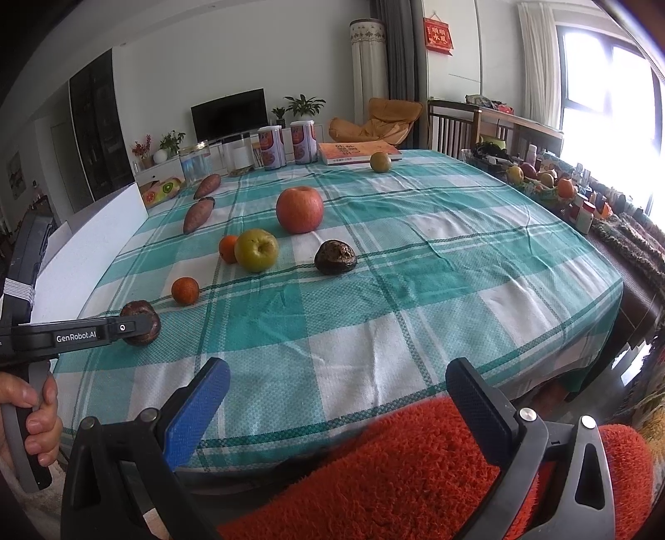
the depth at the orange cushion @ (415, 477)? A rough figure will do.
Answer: Approx. 4 inches.
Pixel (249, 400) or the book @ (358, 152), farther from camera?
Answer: The book @ (358, 152).
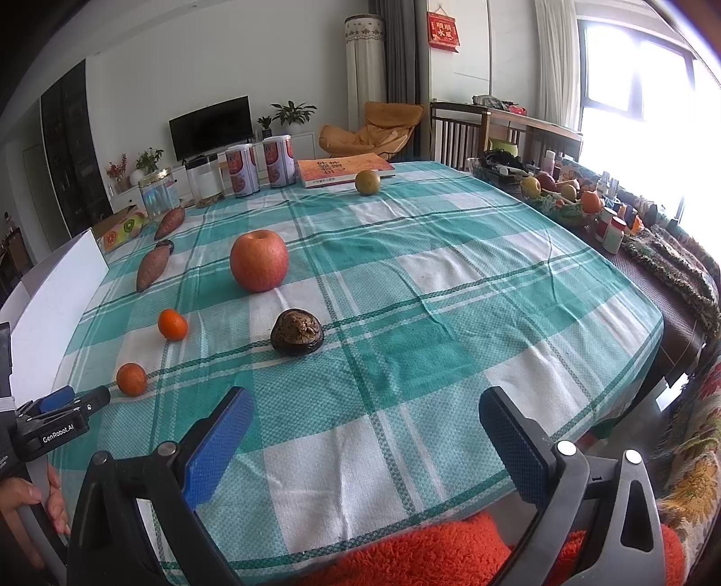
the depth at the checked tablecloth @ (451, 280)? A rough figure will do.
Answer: Approx. 11 inches.
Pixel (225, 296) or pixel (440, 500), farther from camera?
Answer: Pixel (225, 296).
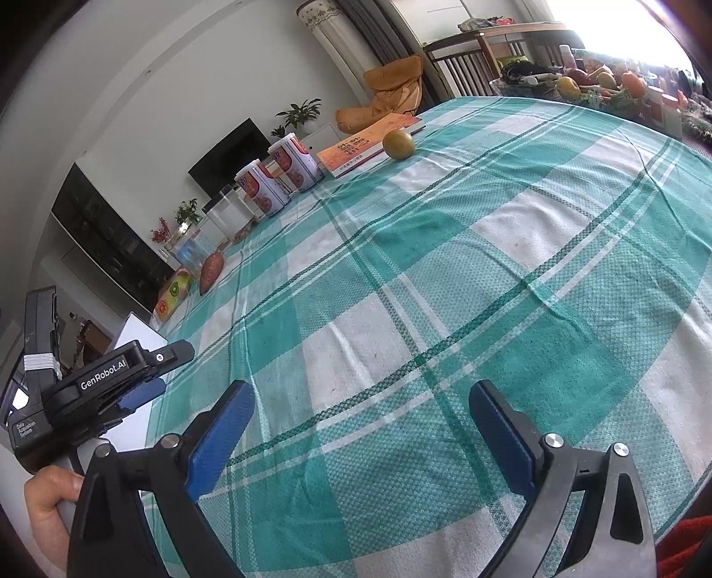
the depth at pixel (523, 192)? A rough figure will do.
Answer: Approx. 8 inches.
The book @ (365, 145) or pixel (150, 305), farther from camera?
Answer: Pixel (150, 305).
